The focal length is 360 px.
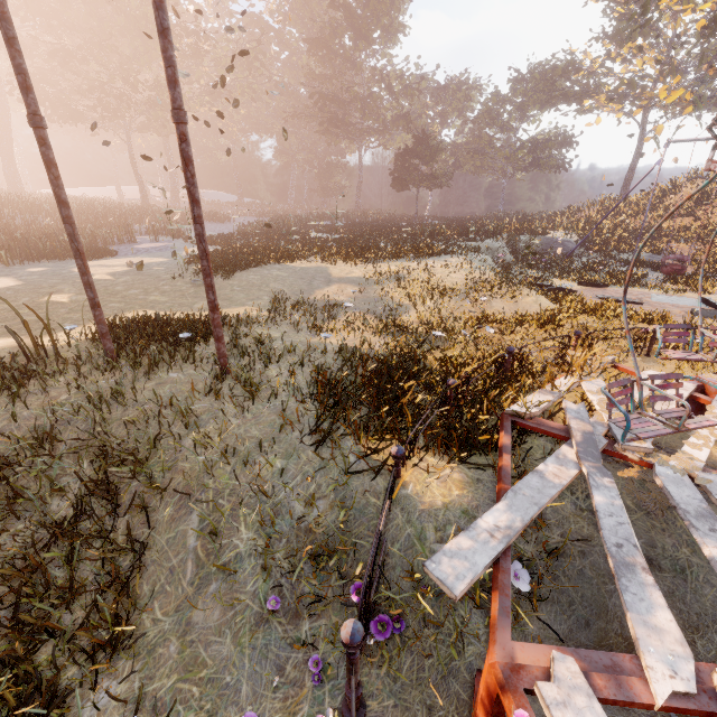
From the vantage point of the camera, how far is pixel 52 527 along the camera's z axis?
3.82 m

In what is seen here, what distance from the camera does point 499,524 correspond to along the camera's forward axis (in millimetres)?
3225

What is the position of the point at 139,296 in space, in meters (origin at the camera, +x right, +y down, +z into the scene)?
(-6.86, -1.95, 11.23)

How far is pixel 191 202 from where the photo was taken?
5.14m

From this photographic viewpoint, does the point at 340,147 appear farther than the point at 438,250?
Yes

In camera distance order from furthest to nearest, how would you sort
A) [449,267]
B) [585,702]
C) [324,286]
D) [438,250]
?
[438,250] → [449,267] → [324,286] → [585,702]

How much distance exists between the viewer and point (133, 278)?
13.4 metres

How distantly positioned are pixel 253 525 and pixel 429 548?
6.20ft

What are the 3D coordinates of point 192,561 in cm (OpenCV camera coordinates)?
(-179, 218, 385)

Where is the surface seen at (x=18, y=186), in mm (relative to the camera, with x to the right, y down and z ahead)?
(-41168, -20821, 43406)

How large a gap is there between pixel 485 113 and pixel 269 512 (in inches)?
2403

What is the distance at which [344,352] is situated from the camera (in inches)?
278

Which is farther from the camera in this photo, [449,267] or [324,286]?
[449,267]

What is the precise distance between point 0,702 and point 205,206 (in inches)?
3034

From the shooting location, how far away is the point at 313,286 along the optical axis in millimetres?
13648

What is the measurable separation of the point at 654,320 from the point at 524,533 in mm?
10085

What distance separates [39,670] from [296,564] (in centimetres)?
241

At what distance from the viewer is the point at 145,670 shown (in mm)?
3264

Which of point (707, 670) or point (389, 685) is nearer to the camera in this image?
point (707, 670)

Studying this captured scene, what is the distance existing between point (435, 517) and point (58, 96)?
172 feet

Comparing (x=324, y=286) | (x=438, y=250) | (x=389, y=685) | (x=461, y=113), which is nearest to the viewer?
(x=389, y=685)

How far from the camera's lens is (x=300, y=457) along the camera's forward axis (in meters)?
4.56

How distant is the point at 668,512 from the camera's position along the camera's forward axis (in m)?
4.15
